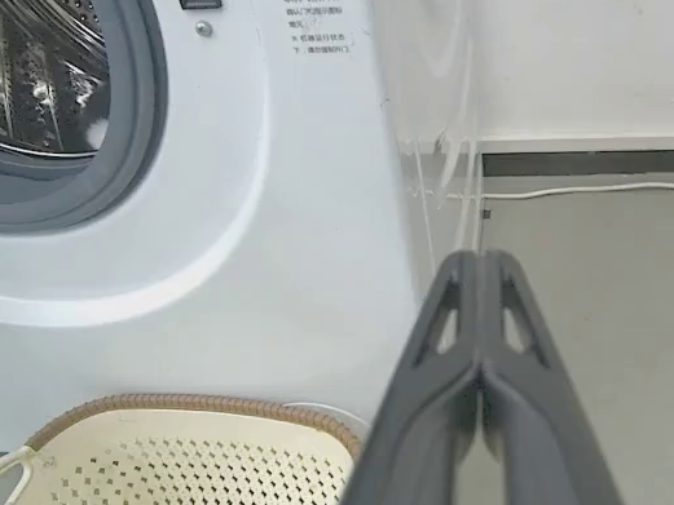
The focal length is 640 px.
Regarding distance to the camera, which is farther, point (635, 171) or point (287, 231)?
point (635, 171)

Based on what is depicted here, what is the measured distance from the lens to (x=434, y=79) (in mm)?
489

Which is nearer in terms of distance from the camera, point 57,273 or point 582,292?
point 57,273

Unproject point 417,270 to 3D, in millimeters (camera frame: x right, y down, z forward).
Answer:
(53, 11, 428)

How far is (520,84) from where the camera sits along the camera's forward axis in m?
0.853

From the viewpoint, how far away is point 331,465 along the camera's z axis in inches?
21.29

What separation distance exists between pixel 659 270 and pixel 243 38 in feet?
2.025

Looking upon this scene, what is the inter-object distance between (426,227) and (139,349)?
0.258 meters

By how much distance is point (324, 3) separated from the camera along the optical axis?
12.55 inches

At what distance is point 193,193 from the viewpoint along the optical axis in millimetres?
450

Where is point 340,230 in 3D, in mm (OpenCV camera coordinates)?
(3, -15, 413)

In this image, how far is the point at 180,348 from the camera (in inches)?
21.08

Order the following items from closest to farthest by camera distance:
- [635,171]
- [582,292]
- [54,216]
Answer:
[54,216] < [582,292] < [635,171]

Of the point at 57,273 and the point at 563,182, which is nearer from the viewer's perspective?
the point at 57,273

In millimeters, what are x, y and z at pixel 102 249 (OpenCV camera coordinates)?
(-170, -3, 510)

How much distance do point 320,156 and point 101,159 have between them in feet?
0.511

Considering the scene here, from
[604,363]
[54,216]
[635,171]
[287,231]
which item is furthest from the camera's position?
[635,171]

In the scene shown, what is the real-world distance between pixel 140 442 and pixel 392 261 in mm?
323

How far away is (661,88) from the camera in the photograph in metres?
0.800

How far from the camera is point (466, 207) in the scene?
2.293 feet

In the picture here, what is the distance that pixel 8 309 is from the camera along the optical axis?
0.569m

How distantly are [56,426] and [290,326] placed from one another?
23.3cm

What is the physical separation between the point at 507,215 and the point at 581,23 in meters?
0.281
